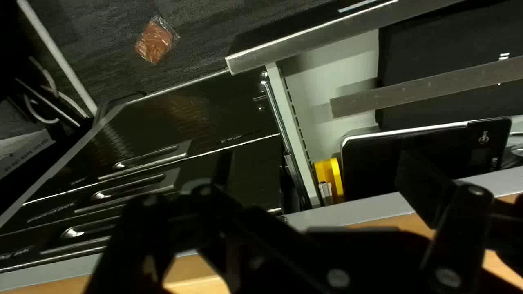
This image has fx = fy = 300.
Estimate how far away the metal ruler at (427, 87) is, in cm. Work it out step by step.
Physical size ≈ 2.4 cm
Edge pixels: (425, 77), (430, 98)
Apparent size = √((430 − 425)² + (98 − 77)²) = 22 px
Depth = focal length × physical size ÷ apparent size = 300 × 2.4 ÷ 22 = 32.7 cm
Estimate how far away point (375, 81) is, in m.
0.336
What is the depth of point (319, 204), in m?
0.378
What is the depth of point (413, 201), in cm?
14.6
